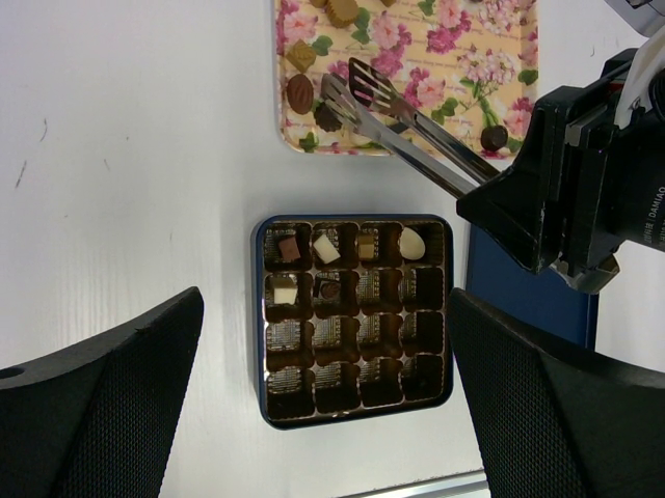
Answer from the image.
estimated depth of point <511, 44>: 45.6 cm
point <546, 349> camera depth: 9.0 cm
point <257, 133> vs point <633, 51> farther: point <257, 133>
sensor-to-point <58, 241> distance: 33.9 cm
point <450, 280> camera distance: 38.6 cm
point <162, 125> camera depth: 35.8 cm
